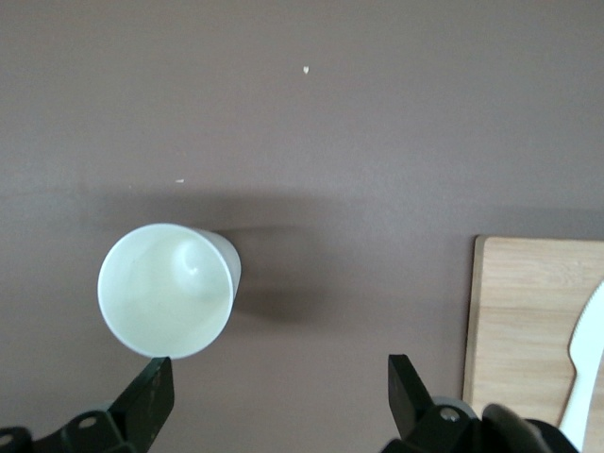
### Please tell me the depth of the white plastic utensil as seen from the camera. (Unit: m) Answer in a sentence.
The depth of the white plastic utensil is 0.263 m.

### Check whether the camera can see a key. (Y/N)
N

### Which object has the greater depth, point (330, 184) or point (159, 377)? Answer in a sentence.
In this photo, of point (330, 184) and point (159, 377), the more distant one is point (330, 184).

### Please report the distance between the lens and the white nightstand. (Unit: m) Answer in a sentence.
The camera can't see the white nightstand from here.

